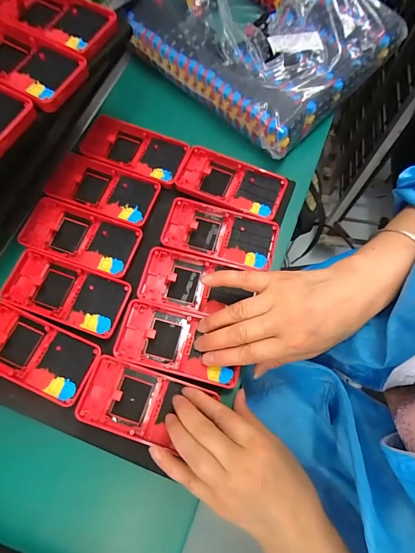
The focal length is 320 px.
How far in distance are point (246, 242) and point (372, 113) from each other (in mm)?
772

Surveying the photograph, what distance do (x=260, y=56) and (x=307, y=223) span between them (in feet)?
1.050

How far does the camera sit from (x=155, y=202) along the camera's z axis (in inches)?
14.84

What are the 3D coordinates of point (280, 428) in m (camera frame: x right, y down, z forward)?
(0.080, 0.168, 0.349)

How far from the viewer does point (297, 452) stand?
33.6cm

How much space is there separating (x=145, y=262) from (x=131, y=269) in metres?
0.017

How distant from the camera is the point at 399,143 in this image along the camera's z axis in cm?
69.9

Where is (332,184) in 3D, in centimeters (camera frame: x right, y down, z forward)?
(45.6, -33.5, 121.0)

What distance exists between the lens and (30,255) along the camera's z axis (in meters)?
0.340

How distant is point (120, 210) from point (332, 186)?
1.050 metres

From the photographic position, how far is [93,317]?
1.063 feet

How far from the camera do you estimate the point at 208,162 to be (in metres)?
0.397

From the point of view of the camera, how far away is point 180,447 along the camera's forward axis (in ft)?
0.824

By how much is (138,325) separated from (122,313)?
20 mm

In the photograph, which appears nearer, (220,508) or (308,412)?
(220,508)

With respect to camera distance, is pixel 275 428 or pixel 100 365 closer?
pixel 100 365

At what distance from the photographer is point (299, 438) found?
0.342m

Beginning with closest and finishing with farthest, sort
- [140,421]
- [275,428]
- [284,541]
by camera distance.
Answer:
[284,541] < [140,421] < [275,428]

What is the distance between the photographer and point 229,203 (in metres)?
0.375

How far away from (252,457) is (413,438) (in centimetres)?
11.3

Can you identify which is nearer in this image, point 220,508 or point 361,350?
point 220,508

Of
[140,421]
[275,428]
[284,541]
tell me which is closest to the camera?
[284,541]

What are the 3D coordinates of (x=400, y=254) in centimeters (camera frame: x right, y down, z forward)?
(17.9, -1.9, 30.5)
